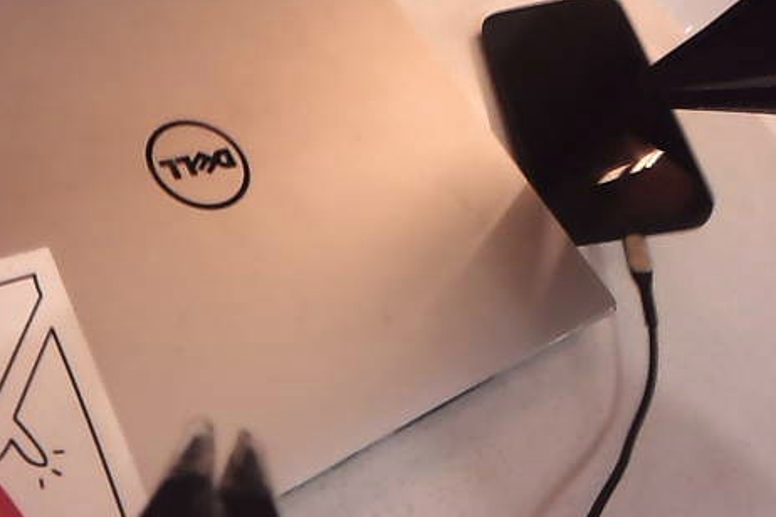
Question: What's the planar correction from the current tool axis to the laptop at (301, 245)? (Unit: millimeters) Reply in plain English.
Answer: Shift 10mm to the right and 85mm down.

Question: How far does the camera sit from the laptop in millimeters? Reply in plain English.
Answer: About 279mm from the camera.

